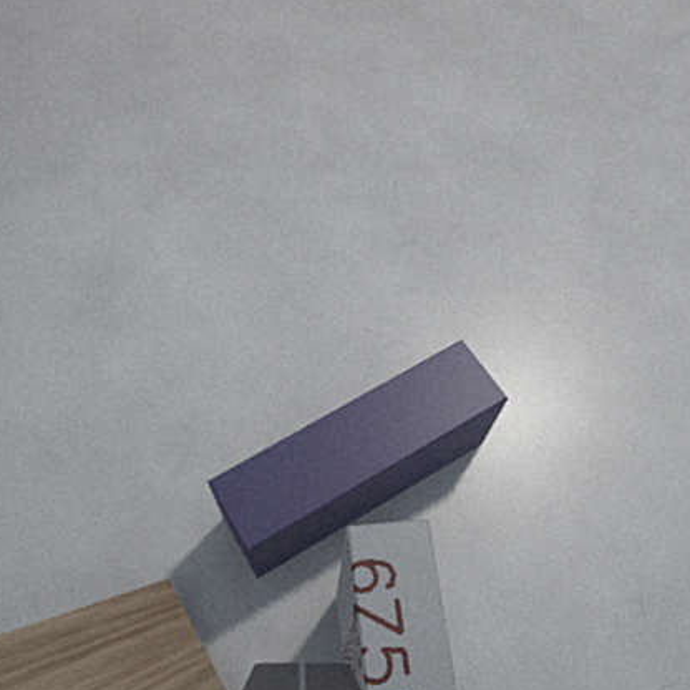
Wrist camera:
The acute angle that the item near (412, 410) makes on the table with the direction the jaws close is 31°.
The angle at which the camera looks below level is 61°.
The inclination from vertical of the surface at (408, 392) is 90°.
